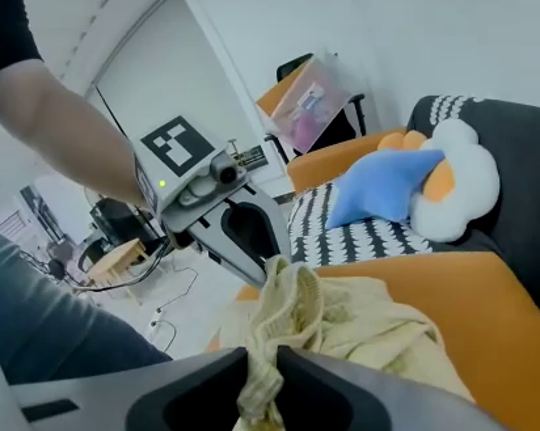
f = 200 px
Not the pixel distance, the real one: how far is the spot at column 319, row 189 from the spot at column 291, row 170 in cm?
16.4
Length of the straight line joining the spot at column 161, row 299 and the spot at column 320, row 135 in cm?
170.7
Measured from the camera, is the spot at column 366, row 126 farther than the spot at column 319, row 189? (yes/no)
yes
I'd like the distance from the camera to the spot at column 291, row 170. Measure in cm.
97.6
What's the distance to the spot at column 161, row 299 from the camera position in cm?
140.3
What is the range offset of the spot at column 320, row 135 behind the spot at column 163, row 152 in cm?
107.6
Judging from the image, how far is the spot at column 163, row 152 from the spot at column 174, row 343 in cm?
118.0
